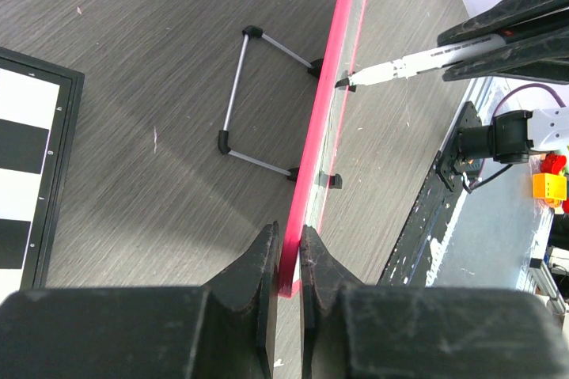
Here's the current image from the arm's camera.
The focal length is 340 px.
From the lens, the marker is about 0.159 m away.
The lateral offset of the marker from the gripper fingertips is 0.072 m to the right.
